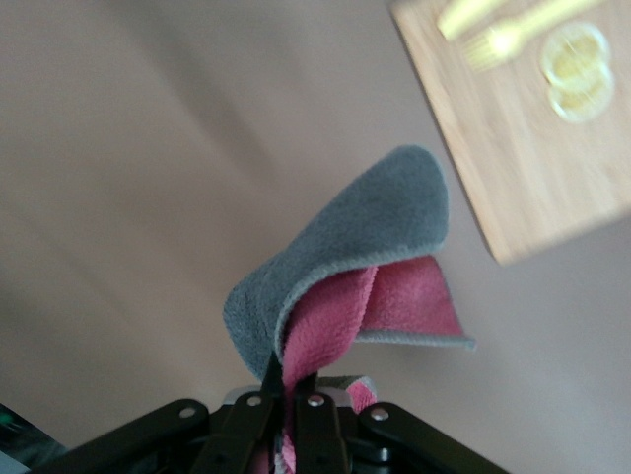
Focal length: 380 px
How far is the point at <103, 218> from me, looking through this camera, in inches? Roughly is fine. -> about 20 in
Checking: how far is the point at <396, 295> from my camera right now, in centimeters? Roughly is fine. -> about 18 cm
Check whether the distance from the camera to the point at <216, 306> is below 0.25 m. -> no
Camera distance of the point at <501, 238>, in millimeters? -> about 488 mm
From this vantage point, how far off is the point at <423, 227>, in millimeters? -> about 144 mm
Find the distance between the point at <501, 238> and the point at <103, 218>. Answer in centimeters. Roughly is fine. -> about 52 cm
